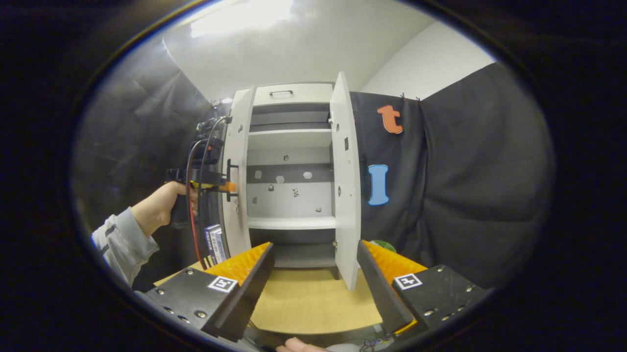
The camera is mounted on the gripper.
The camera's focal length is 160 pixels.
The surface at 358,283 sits 564 millimetres from the camera.
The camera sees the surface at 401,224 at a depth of 1030 millimetres.
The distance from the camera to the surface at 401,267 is 87 millimetres.
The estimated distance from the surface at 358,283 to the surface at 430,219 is 784 millimetres.
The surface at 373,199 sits 1031 millimetres from the camera.
